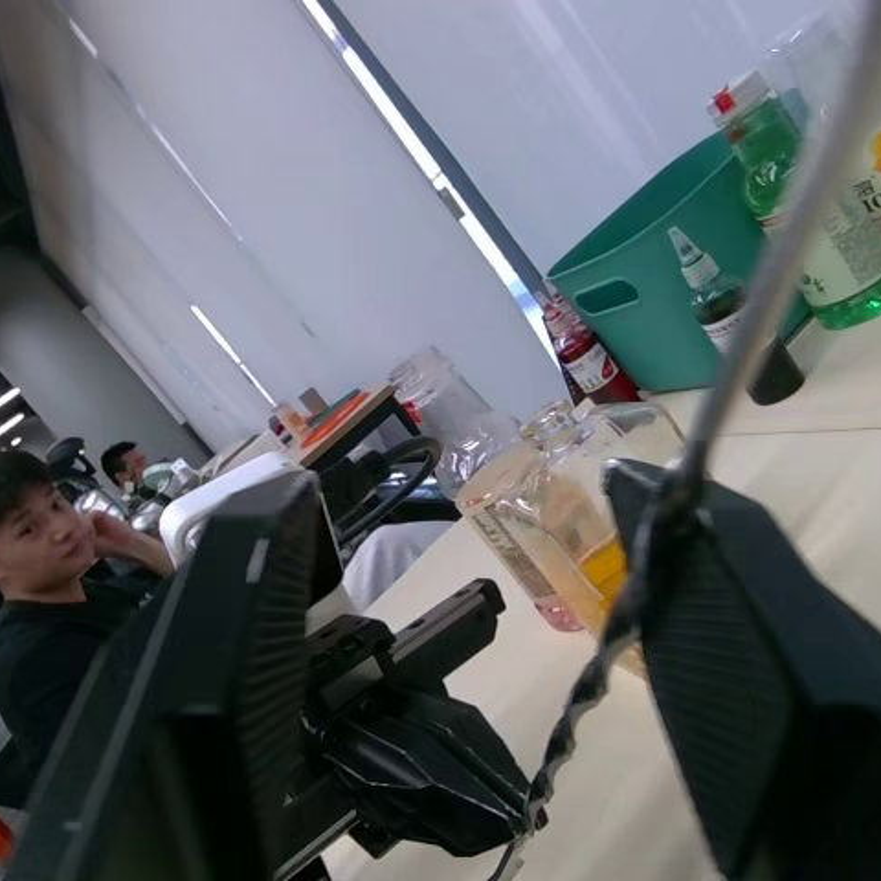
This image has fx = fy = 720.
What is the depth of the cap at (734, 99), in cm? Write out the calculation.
Actual size ≈ 4.4 cm
Edges: (711, 116), (765, 78)
Apparent size = √((765 − 711)² + (116 − 78)²) = 66 px
Distance from the camera = focal length × actual size ÷ apparent size = 720 × 4.4 ÷ 66 = 48.0 cm
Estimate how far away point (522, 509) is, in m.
0.353
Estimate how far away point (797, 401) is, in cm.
49.4
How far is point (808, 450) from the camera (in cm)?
44.0
